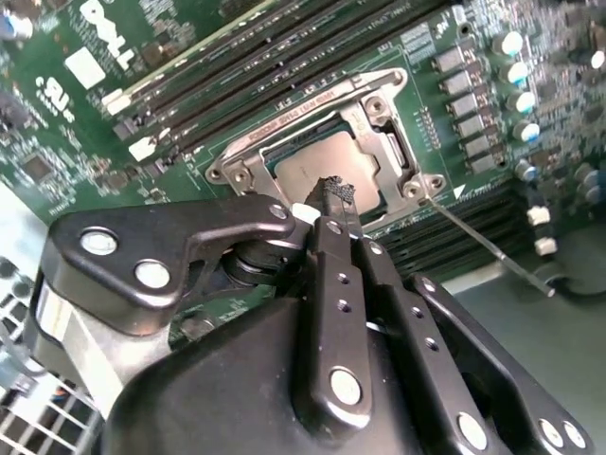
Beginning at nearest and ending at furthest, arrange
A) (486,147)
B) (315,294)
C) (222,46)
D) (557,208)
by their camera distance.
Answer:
(315,294) < (222,46) < (486,147) < (557,208)

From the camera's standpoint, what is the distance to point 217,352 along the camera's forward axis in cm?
6.5

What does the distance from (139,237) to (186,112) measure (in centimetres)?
10.4

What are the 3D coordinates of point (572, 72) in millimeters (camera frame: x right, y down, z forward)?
(118, -66, 161)

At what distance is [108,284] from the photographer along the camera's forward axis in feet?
0.21

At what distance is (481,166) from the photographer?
0.17 m

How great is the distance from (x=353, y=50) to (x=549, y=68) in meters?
0.09

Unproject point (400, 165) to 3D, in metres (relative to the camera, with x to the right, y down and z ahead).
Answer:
(0.046, -0.028, 0.175)

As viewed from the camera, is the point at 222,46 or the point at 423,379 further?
the point at 222,46

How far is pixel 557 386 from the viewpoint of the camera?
0.507ft

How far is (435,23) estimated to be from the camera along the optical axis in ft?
0.49

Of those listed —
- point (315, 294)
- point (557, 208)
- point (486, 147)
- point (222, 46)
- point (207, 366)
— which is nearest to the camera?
point (207, 366)

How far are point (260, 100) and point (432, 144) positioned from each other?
8.2 centimetres

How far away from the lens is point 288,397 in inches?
2.53

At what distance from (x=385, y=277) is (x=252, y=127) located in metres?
0.10

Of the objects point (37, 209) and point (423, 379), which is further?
point (37, 209)

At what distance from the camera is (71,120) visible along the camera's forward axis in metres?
0.17

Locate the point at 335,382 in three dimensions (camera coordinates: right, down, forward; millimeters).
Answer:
(6, 26, 63)

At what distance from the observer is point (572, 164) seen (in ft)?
0.60

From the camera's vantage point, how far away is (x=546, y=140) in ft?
0.58

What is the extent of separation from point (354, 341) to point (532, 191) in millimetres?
144

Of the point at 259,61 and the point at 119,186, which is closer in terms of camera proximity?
the point at 259,61

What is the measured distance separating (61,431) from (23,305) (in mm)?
79
